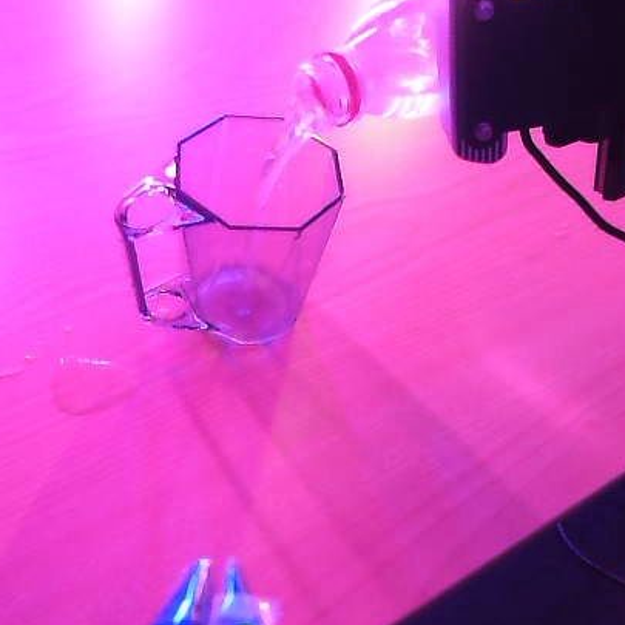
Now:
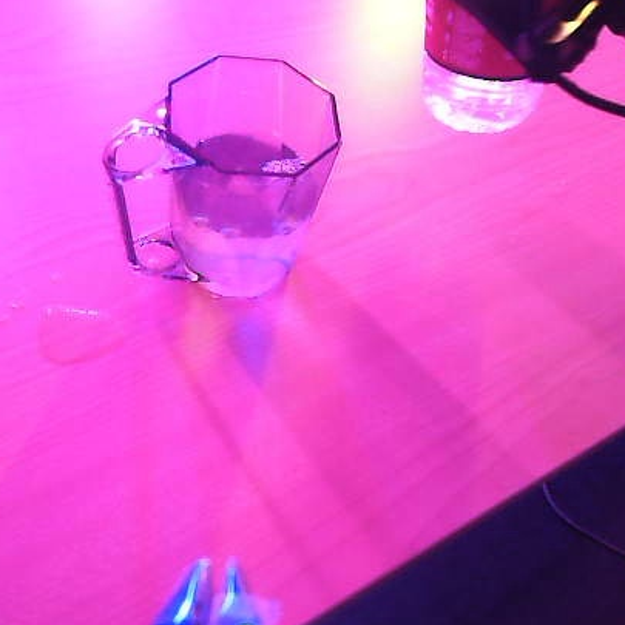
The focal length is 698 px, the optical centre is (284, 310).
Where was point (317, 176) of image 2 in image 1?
[321, 229]
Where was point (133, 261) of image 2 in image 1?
[144, 312]
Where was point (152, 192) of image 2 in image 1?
[161, 243]
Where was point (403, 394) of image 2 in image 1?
[411, 438]
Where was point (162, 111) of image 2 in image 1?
[172, 170]
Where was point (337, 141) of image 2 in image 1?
[339, 195]
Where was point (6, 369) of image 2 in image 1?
[21, 420]
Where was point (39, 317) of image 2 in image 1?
[53, 368]
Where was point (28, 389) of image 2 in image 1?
[42, 440]
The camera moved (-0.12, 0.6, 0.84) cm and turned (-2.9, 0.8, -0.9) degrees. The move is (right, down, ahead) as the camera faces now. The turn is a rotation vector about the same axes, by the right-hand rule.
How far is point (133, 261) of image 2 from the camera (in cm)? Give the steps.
In image 1: (144, 312)
Lens distortion: small
With the camera's turn undone = (144, 312) rotated by (2.9, -0.8, 0.9) degrees = (134, 274)
Parallax in y = 274 - 261 = 13 px
Pixels from centre = 274 - 310 = -36 px
Depth = (focal length × move down - pixels from centre × move ahead) / parallax = (698 × 0.6 - (-36) × 0.84) / 13 = (418.8 - (-30.24)) / 13 = 449.04 / 13 = 34.5 cm
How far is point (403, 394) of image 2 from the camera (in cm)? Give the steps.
In image 1: (411, 438)
Lens distortion: small
With the camera's turn undone = (411, 438) rotated by (2.9, -0.8, 0.9) degrees = (398, 403)
Parallax in y = 403 - 394 = 9 px, too small to triangulate
Estimated depth ≈ 36.2 cm
